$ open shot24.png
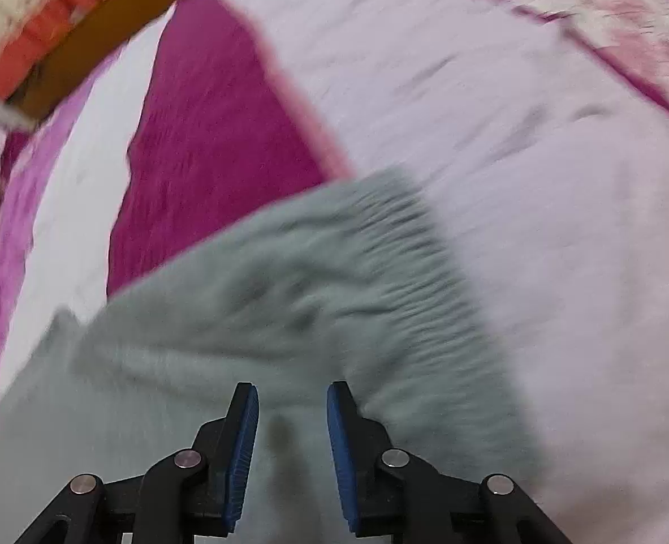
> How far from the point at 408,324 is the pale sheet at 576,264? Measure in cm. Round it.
~7 cm
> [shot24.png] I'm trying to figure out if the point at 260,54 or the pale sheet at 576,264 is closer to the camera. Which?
That would be the pale sheet at 576,264.
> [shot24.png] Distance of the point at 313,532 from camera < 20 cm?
Yes
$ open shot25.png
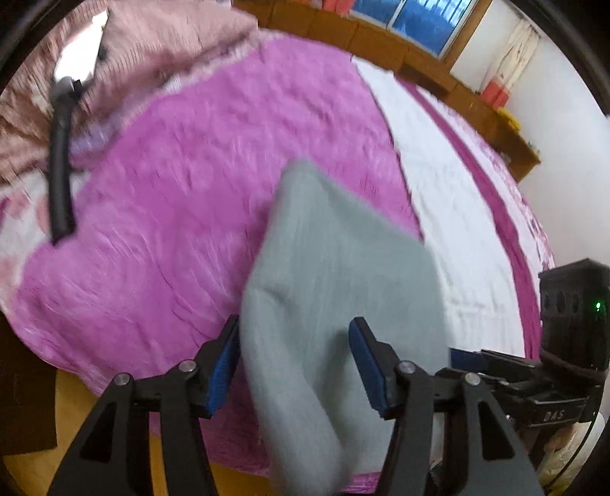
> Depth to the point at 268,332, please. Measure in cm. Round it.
I'd say 10 cm.
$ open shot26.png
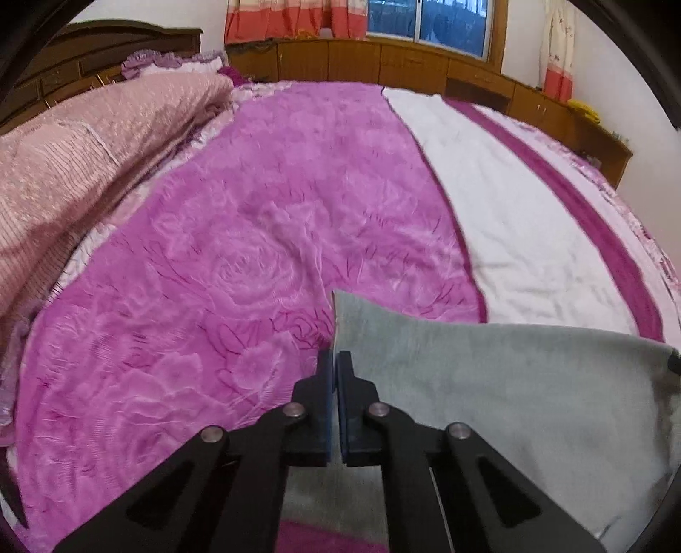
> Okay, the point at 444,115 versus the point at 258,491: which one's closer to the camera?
It looks like the point at 258,491 is nearer.
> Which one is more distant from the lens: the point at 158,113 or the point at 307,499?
The point at 158,113 sits farther back.
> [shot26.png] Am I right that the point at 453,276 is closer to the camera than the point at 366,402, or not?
No
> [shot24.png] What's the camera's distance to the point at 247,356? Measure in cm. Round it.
The depth is 13 cm.
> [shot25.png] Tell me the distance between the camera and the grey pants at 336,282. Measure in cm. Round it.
Depth: 14 cm.
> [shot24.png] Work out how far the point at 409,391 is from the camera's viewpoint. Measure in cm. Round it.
Estimated at 11 cm.
